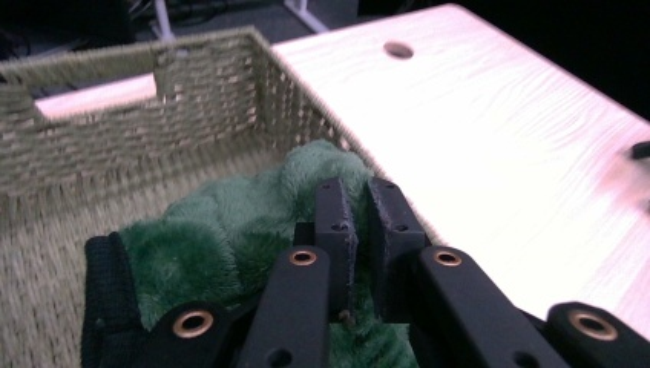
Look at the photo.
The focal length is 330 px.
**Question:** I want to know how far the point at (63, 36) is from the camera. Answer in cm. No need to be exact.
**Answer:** 136 cm

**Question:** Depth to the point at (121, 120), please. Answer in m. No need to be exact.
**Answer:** 0.27 m

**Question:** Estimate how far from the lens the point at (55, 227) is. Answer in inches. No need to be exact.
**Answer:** 10 in

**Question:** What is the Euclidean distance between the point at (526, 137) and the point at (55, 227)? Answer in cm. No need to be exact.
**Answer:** 53 cm

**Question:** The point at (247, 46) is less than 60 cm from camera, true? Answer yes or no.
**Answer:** Yes

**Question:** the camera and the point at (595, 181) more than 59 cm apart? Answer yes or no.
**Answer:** No

